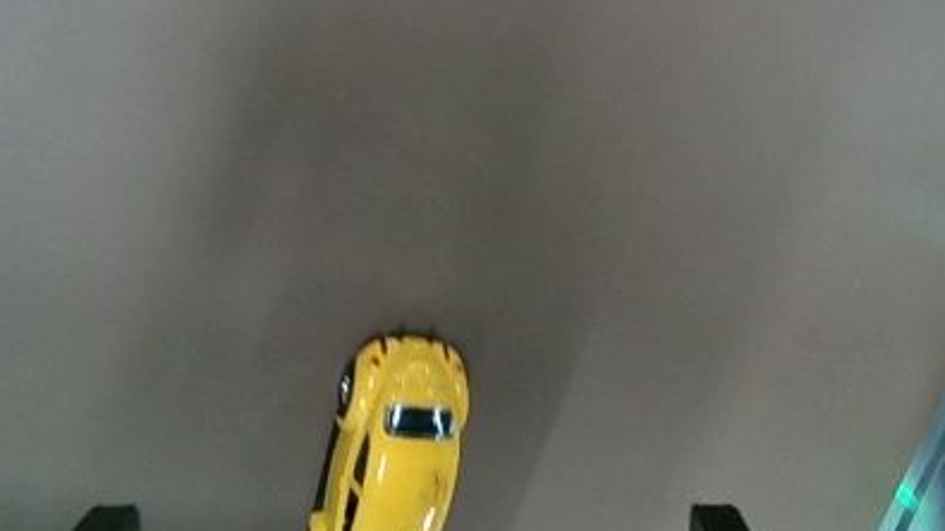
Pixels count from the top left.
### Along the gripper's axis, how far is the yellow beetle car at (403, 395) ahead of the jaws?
0.165 m more.

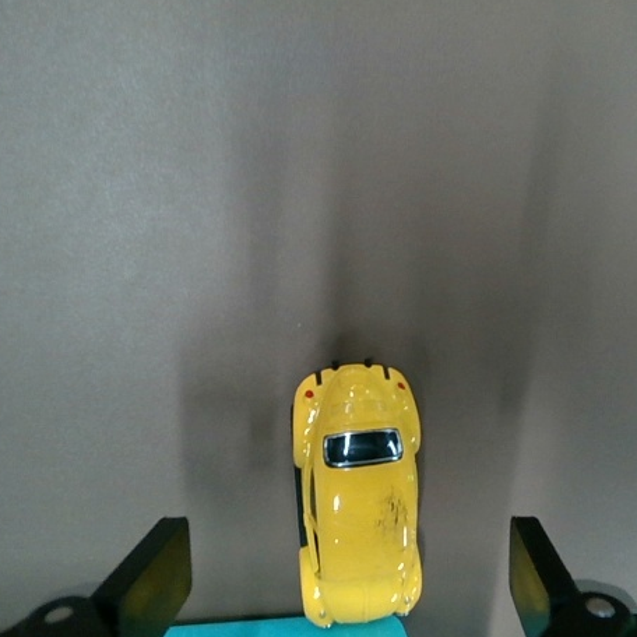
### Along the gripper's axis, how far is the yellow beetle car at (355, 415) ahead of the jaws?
0.023 m more.

